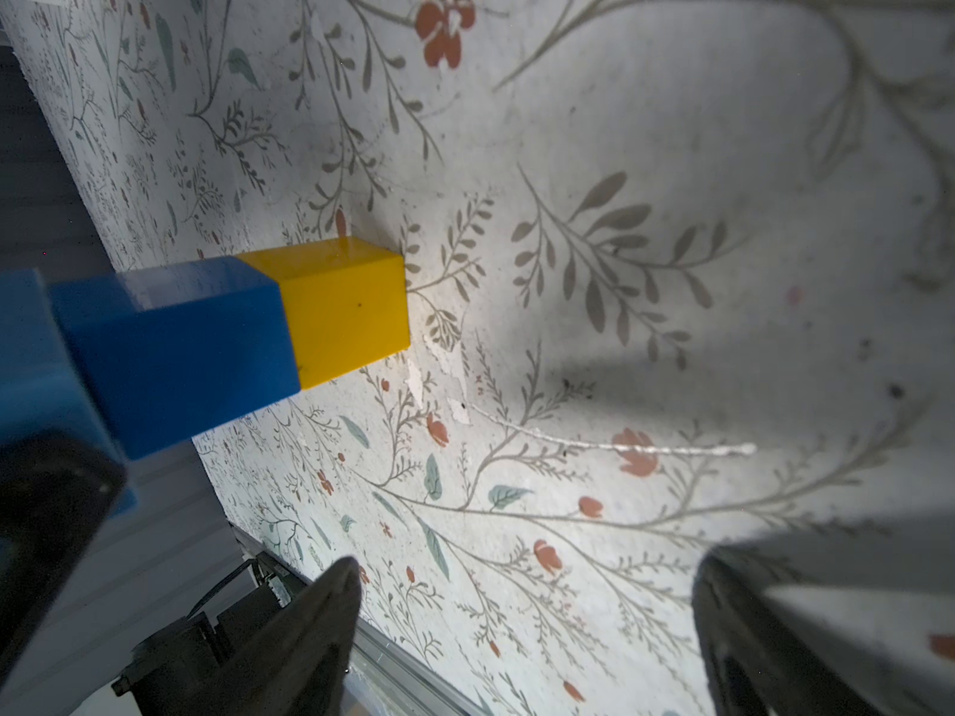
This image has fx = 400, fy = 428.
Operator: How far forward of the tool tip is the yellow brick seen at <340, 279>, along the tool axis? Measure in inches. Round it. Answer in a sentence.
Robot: The yellow brick seen at <340, 279> is 2 inches ahead.
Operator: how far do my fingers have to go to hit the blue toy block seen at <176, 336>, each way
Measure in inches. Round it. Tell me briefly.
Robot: 3 inches left, 2 inches up and 1 inch forward, gripper frame.
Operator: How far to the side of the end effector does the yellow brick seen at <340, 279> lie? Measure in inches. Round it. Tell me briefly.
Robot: About 2 inches left.
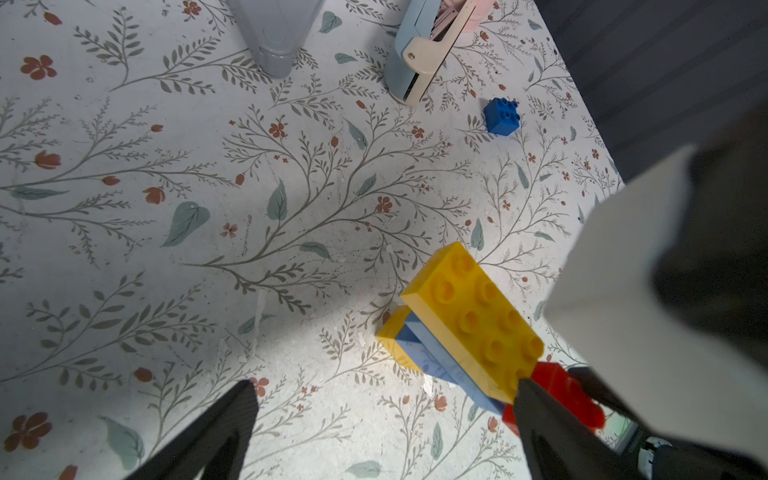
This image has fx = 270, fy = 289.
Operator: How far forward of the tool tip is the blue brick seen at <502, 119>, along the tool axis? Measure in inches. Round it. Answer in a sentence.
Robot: The blue brick seen at <502, 119> is 11 inches ahead.
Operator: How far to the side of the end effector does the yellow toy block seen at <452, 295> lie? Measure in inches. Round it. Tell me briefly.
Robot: About 1 inch right.
